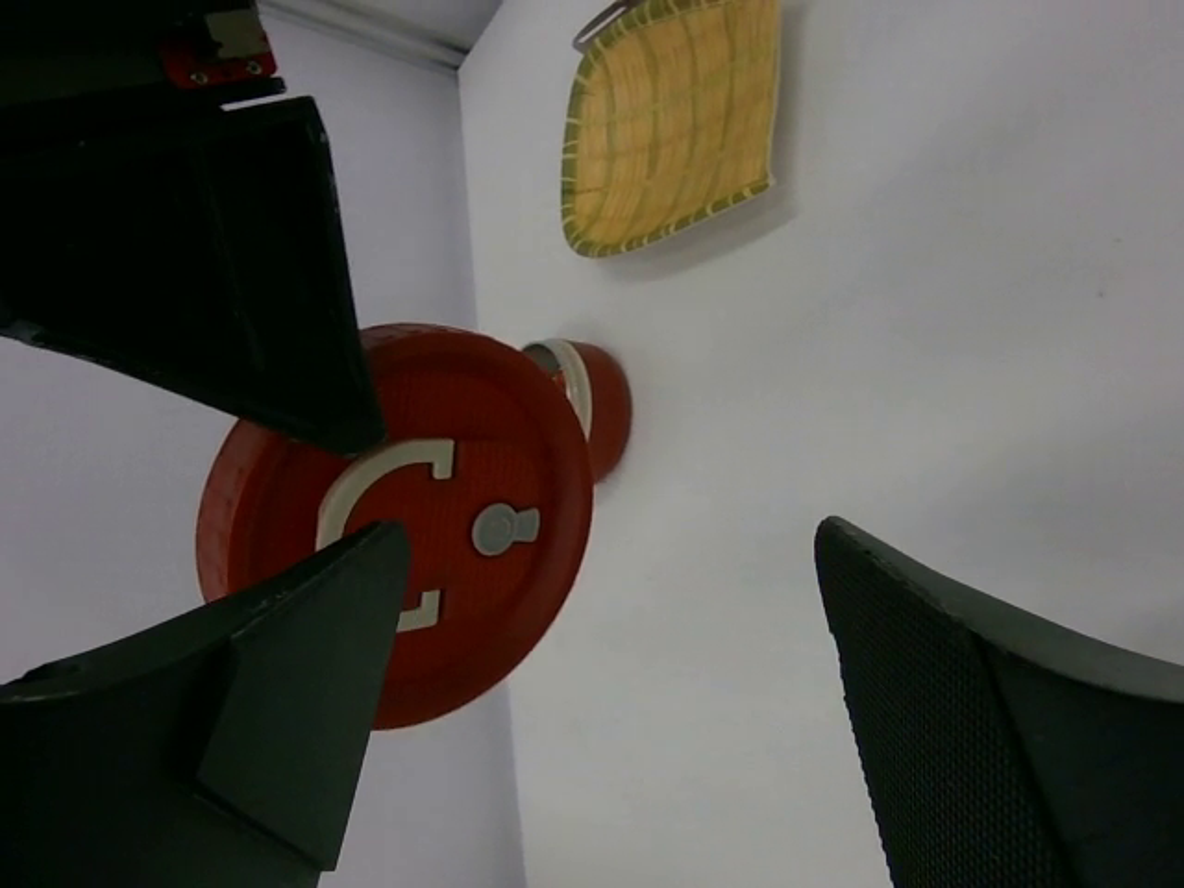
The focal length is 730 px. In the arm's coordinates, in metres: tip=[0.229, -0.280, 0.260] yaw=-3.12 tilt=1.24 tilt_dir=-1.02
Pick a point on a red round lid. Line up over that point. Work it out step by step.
Red round lid: pixel (483, 472)
Going straight down, the gripper lands at: (1119, 519)
Offset right in the picture ~ -0.069 m
Offset up in the picture ~ 0.016 m
Picture right, in the arm's axes = (cos(yaw), sin(yaw)) = (cos(-3.12), sin(-3.12)) = (-1.000, -0.022)
Picture up, in the arm's axes = (-sin(yaw), cos(yaw)) = (0.022, -1.000)
Move = offset right * picture right + offset up * picture up = -0.069 * (-1.000, -0.022) + 0.016 * (0.022, -1.000) = (0.069, -0.014) m
New position = tip + move = (0.229, -0.280) + (0.069, -0.014) = (0.298, -0.294) m
Length of the move = sqrt(0.069**2 + (-0.014)**2) = 0.070 m
Lined up before the move (within 0.02 m)? 0.070 >= 0.02, so no
